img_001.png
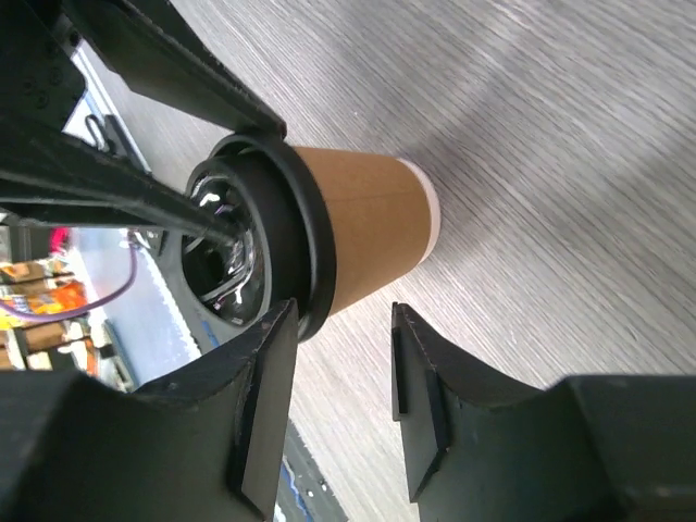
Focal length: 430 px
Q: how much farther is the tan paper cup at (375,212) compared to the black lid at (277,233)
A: 0.027 metres
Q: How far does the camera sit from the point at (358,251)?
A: 0.160 metres
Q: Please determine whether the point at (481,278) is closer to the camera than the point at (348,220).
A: nope
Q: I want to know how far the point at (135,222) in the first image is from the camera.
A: 0.157 metres
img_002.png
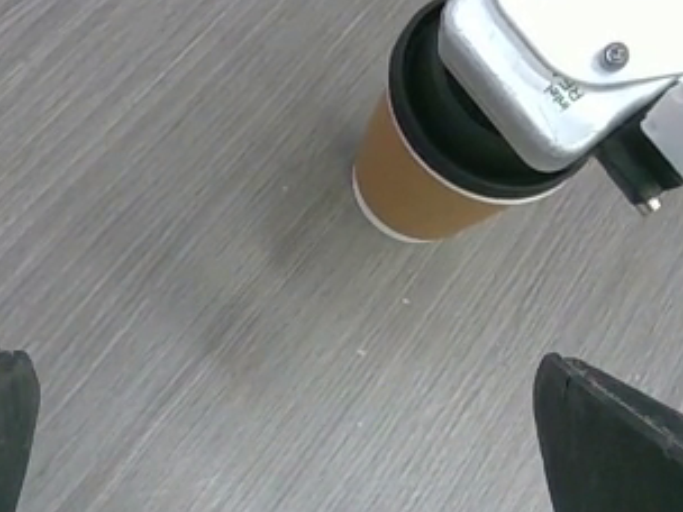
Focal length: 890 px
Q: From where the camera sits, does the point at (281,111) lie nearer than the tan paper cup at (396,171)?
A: nope
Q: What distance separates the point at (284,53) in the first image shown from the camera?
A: 0.274 metres
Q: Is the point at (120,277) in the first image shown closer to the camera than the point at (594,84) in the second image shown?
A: nope
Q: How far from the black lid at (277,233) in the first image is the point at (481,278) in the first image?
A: 0.108 metres
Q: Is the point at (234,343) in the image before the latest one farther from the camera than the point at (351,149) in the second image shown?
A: nope
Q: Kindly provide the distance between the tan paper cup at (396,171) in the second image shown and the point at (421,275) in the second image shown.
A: 0.076 metres
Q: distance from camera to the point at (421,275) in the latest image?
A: 0.427 metres
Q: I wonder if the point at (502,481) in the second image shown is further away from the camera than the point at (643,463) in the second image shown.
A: yep
